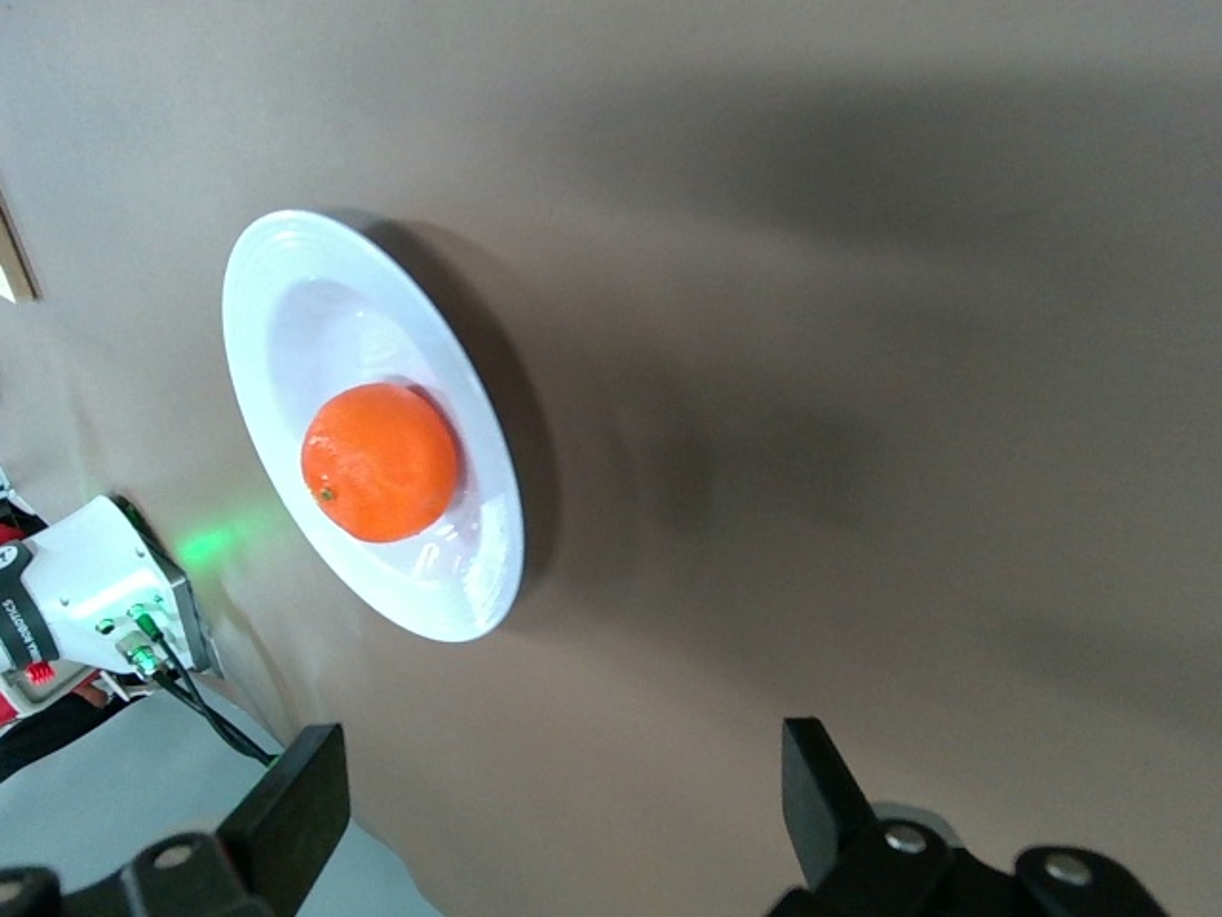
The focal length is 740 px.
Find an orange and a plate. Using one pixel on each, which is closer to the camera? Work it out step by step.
Orange: at (379, 453), depth ~ 31.9 cm
Plate: at (325, 316), depth ~ 36.0 cm
Depths: 31.9 < 36.0
Closer to the camera: orange
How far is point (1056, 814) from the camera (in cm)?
23.6
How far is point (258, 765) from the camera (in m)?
0.892
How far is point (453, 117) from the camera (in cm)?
27.7
